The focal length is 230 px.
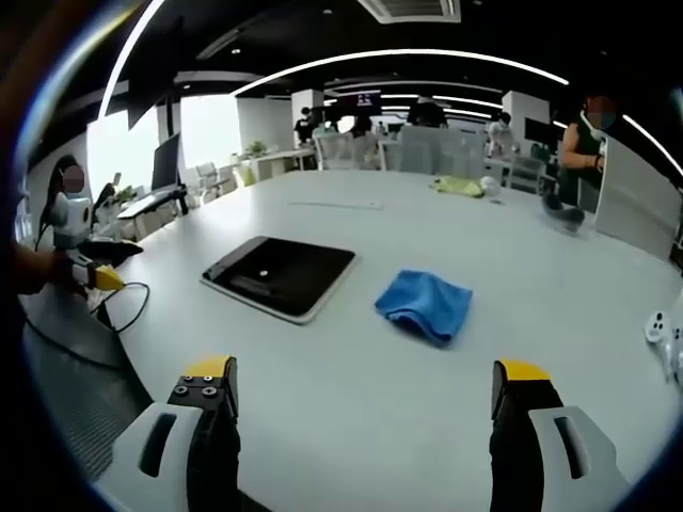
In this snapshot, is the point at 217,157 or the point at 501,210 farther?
the point at 217,157

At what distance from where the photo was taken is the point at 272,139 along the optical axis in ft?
19.038

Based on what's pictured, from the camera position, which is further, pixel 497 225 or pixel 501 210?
pixel 501 210

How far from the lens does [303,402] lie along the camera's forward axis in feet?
0.529

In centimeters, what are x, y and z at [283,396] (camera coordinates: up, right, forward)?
(-11.9, -6.3, 16.5)

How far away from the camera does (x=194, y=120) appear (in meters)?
3.562

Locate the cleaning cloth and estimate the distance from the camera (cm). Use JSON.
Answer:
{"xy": [425, 305], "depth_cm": 22.6}

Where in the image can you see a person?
(584, 149)

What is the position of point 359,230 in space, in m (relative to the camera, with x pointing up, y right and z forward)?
(0.061, 0.009, 0.453)

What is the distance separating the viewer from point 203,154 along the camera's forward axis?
4.061m

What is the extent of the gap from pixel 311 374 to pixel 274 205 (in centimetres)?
58.9

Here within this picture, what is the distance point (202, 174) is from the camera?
344.9 cm

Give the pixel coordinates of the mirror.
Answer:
(282, 274)

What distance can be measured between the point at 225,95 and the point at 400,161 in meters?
6.063

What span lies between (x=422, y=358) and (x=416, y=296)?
7.9cm

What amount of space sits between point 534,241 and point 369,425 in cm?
50.6

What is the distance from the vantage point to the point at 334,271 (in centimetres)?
32.1

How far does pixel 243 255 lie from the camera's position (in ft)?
1.236

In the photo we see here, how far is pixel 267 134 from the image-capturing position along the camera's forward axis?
5.577 metres

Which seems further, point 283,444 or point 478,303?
point 478,303
